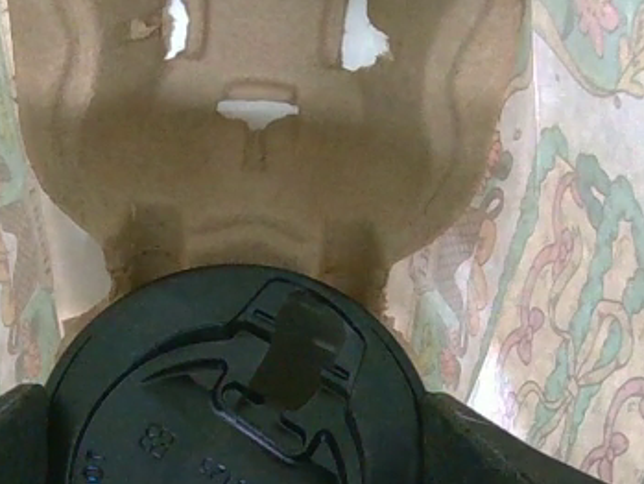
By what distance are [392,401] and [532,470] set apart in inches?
1.76

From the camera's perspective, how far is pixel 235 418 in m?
0.139

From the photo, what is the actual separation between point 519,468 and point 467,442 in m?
0.015

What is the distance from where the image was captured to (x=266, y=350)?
0.468 ft

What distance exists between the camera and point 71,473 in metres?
0.130

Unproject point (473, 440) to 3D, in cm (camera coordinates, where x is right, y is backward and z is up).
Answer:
(2.3, -11.3, -3.1)

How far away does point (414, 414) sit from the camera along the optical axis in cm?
14.2

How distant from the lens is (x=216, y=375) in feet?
0.461

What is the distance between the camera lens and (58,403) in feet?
0.446

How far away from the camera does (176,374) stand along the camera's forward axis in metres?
0.140

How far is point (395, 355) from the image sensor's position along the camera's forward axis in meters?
0.142

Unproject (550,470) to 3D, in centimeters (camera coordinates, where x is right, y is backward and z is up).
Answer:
(3.1, -10.1, -3.1)

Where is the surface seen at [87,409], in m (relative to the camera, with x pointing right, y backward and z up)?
(-0.046, -0.136, -0.032)

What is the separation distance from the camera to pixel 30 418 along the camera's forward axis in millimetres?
125
